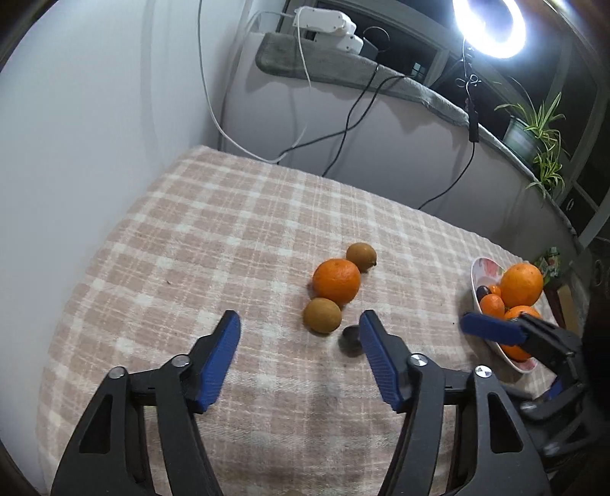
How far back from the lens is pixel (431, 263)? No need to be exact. It's roughly 10in from the lens.
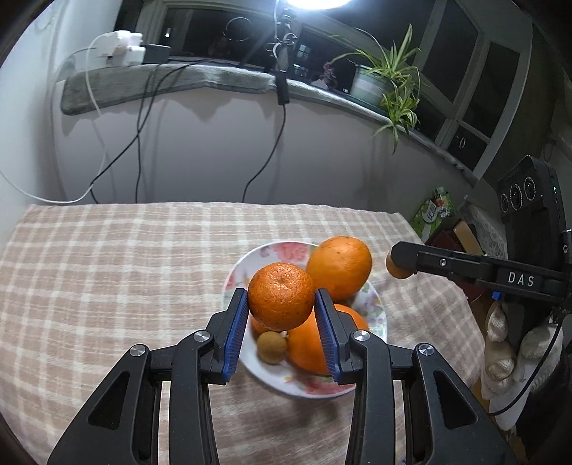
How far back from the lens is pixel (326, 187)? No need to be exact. It's roughly 23in from the lens.
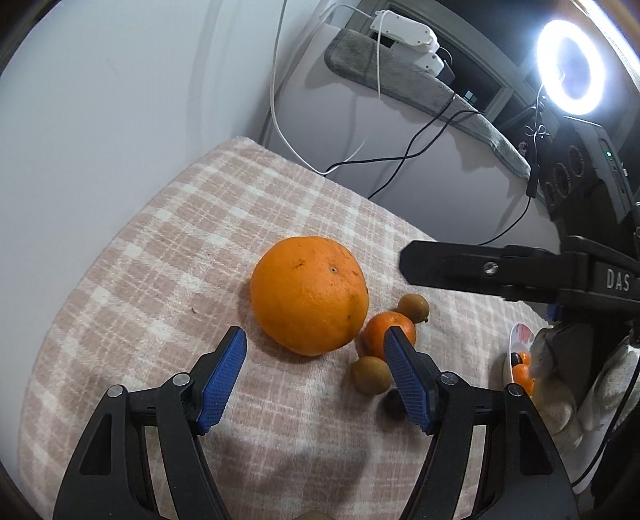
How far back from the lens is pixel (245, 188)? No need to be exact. It's roughly 9in from the lens.
